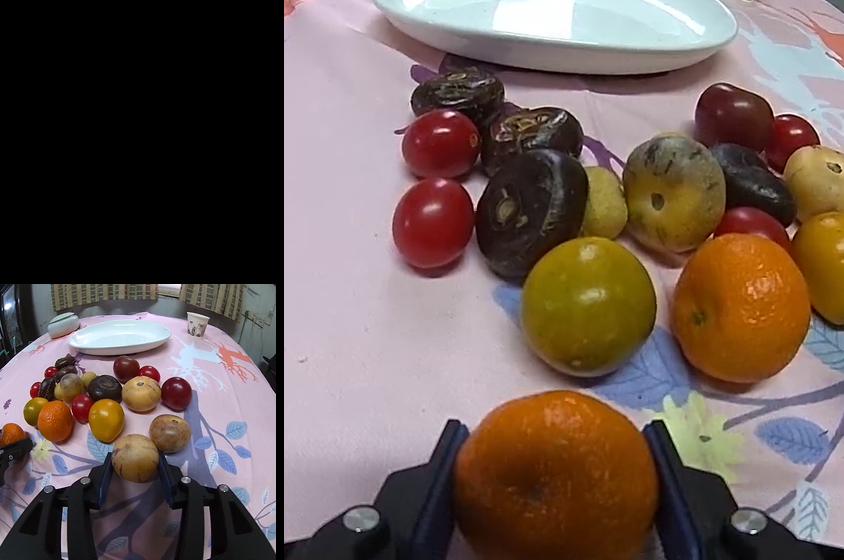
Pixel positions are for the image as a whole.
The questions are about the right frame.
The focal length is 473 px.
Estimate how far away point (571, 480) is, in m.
0.087
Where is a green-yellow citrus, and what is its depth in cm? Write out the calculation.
Position in the image: (588, 305)
Opposite edges: (537, 356), (636, 257)
Span in the image = sqrt((636 - 537)^2 + (356 - 257)^2) = 140 px
Actual span: about 3.8 cm
Depth = focal length * actual span / span in the image = 473 * 3.8 / 140 = 12.8 cm
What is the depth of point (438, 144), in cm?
16.7
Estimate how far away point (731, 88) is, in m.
0.200
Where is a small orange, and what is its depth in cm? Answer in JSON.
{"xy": [555, 489], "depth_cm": 8.6}
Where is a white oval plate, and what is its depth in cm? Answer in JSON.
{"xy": [554, 8], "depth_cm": 30.2}
